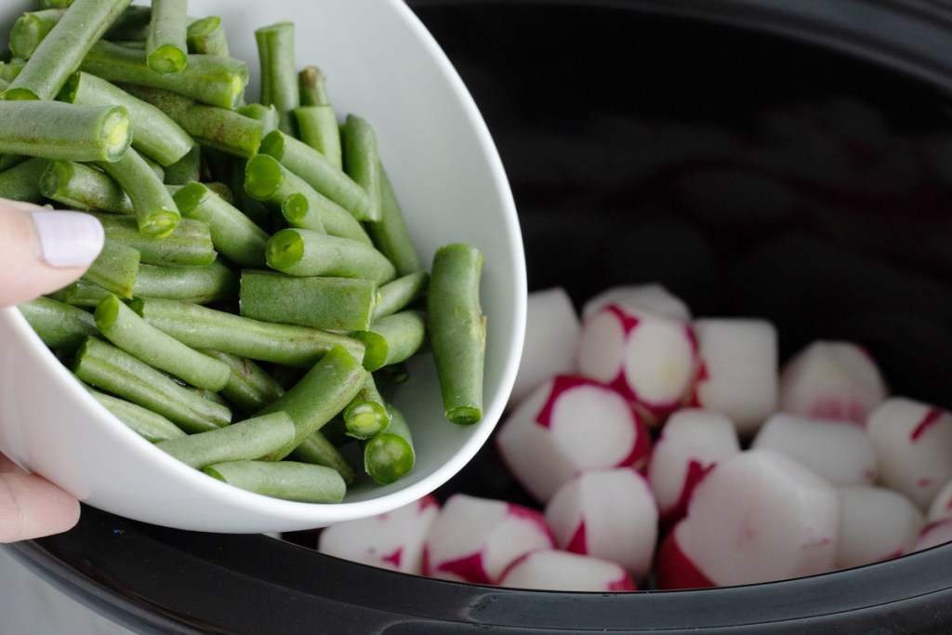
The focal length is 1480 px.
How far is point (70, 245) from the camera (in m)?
0.213
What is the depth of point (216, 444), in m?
0.231
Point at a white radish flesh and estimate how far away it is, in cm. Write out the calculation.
Location: (570, 434)
Edge pixels: (500, 449), (639, 417)
Span in the image = √((639 − 500)² + (449 − 417)²) = 143 px
Actual span ≈ 3.3 cm
Depth = focal length × actual span ÷ span in the image = 1480 × 3.3 ÷ 143 = 34.2 cm
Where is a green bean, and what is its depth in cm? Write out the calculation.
Location: (243, 334)
Edge pixels: (140, 313), (363, 355)
Span in the image = √((363 − 140)² + (355 − 313)²) = 227 px
Actual span ≈ 3.8 cm
Depth = focal length × actual span ÷ span in the image = 1480 × 3.8 ÷ 227 = 24.8 cm
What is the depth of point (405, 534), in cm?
31.5
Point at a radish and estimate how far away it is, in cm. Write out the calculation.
Location: (754, 525)
Edge pixels: (659, 560), (838, 493)
Span in the image = √((838 − 659)² + (560 − 493)²) = 191 px
Actual span ≈ 4.0 cm
Depth = focal length × actual span ÷ span in the image = 1480 × 4.0 ÷ 191 = 31.0 cm
